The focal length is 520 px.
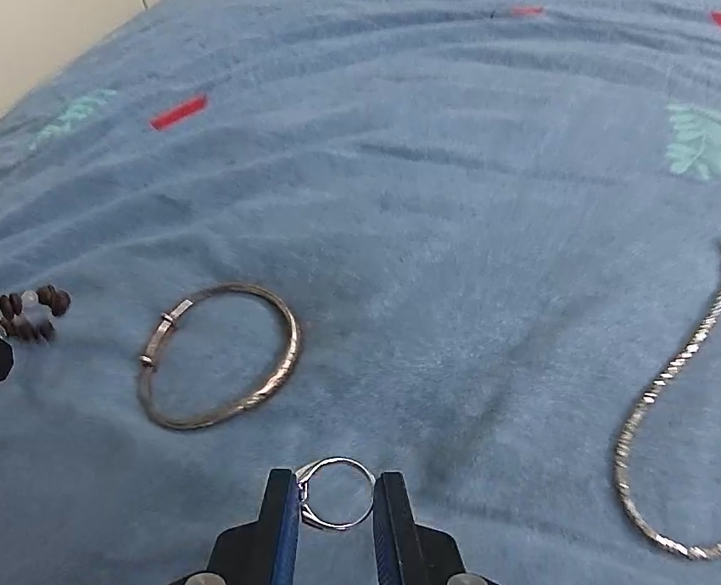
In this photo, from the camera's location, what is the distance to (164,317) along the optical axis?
21.9 centimetres

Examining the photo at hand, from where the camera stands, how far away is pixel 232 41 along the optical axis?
0.472 meters

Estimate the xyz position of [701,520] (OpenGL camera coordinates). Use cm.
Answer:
(10.5, -6.5, -12.2)

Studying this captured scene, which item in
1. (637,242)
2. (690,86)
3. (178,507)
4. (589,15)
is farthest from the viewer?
(589,15)

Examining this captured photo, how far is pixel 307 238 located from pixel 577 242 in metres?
0.117

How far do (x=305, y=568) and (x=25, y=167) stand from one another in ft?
1.402

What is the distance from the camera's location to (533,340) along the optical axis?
17.7cm

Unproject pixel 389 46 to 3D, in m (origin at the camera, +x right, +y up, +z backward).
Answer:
(0.025, 0.196, -0.382)

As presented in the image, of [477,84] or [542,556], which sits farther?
[477,84]

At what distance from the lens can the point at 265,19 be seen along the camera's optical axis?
51.0 cm

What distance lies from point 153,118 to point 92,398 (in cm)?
25.2

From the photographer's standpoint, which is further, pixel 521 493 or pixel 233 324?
pixel 233 324

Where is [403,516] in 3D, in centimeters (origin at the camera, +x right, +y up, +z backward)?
(0.9, -4.4, -9.6)

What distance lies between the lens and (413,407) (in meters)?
0.168

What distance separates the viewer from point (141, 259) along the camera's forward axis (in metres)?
0.249

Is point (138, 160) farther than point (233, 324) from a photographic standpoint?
Yes

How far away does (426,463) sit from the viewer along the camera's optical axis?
155 mm

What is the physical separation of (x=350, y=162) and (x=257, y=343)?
0.378 feet

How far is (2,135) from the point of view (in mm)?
517

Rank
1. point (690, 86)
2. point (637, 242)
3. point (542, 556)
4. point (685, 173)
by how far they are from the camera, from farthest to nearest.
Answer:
point (690, 86) → point (685, 173) → point (637, 242) → point (542, 556)

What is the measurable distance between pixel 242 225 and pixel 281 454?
0.405 ft

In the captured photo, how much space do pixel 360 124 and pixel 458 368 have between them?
0.175 metres

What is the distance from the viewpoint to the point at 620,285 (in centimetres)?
18.8
